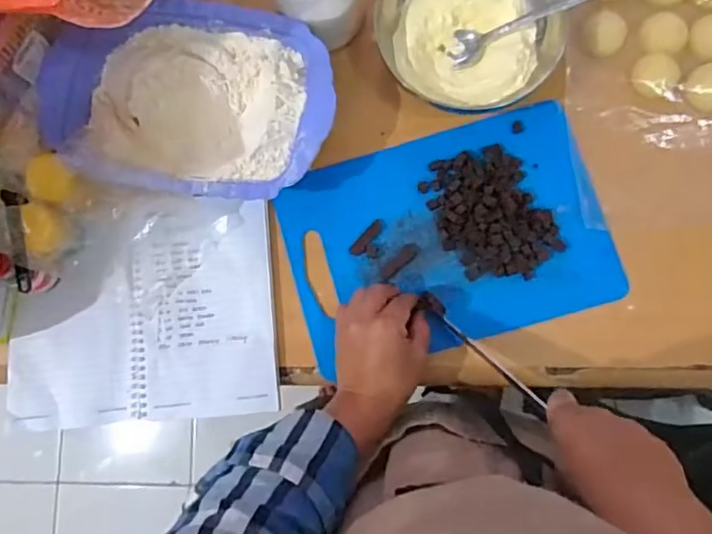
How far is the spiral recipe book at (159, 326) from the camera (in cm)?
55.8
